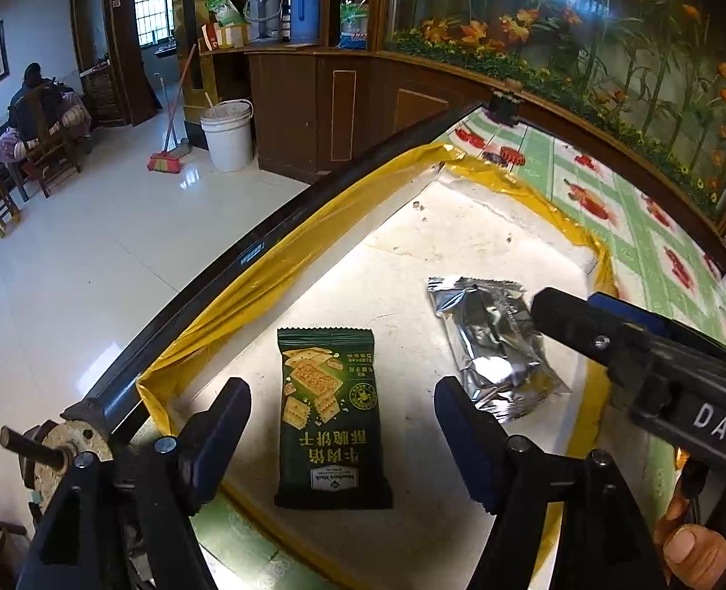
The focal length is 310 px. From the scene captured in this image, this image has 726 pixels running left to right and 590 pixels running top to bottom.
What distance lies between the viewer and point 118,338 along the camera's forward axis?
0.92 m

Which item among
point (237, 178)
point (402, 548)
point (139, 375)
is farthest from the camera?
point (237, 178)

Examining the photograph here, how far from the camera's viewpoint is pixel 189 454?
6.5 cm

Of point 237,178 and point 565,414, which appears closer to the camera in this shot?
point 565,414

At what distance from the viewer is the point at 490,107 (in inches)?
18.79

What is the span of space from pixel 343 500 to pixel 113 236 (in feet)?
5.92

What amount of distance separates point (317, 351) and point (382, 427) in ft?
0.17

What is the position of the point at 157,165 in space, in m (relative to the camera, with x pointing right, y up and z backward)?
(-1.375, 0.889, -1.633)

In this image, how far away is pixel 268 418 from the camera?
14.0 centimetres

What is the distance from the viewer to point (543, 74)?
0.85 metres

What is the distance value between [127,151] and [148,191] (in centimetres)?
100.8

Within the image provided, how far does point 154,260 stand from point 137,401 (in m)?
1.35

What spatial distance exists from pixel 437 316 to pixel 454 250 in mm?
64

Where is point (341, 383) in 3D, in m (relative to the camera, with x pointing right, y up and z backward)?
(-0.010, -0.043, -0.147)

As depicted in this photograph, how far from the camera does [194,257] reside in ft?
3.95

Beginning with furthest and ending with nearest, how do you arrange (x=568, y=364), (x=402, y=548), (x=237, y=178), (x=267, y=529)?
1. (x=237, y=178)
2. (x=568, y=364)
3. (x=402, y=548)
4. (x=267, y=529)

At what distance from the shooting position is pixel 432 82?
1.04 metres

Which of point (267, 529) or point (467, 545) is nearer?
point (267, 529)

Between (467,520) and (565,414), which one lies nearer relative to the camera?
(467,520)

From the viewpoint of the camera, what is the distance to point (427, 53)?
0.99m

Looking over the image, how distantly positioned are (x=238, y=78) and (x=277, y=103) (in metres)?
0.55

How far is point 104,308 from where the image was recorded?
39.13 inches

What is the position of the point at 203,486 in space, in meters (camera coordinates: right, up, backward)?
(-0.040, -0.050, -0.062)
